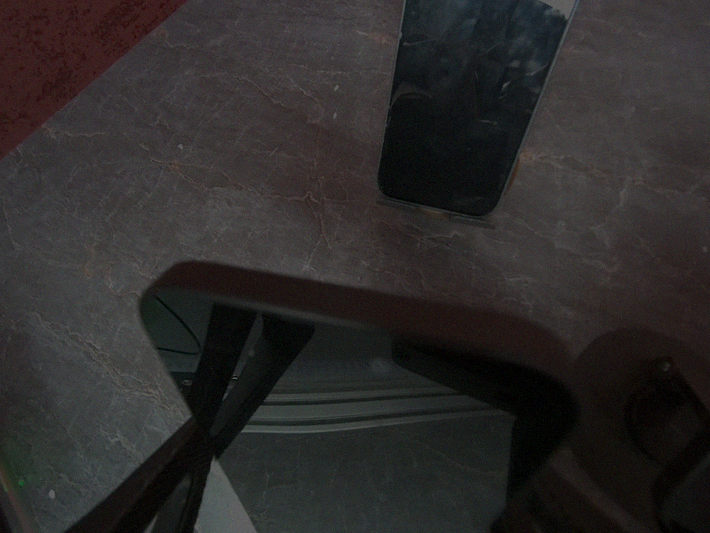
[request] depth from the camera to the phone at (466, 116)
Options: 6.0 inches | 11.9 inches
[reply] 6.0 inches
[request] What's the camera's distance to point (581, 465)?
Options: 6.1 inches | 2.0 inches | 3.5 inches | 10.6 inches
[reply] 6.1 inches
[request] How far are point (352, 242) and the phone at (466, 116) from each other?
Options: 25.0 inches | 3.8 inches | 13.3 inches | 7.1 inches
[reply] 3.8 inches
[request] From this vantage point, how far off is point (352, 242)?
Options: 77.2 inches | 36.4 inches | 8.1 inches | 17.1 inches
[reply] 8.1 inches
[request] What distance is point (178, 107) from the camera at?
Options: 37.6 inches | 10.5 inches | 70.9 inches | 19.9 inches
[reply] 10.5 inches
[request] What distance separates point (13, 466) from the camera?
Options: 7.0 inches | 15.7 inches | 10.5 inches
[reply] 7.0 inches
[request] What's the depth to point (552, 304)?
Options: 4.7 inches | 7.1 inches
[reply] 7.1 inches
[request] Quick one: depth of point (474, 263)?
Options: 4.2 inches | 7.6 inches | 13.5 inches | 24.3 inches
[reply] 7.6 inches
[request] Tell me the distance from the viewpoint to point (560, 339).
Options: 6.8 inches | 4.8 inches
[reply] 6.8 inches
